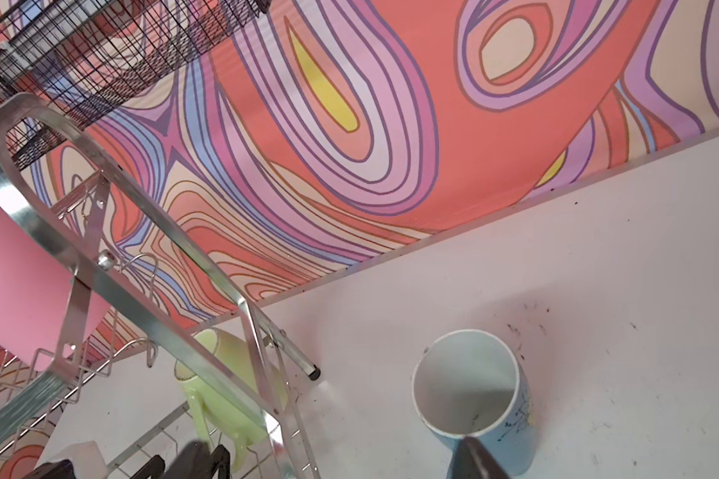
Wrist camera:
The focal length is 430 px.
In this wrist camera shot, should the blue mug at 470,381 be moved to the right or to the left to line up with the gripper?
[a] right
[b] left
b
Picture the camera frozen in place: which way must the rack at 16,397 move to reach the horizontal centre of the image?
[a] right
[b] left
a
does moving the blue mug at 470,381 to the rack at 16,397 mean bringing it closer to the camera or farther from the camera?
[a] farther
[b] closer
b
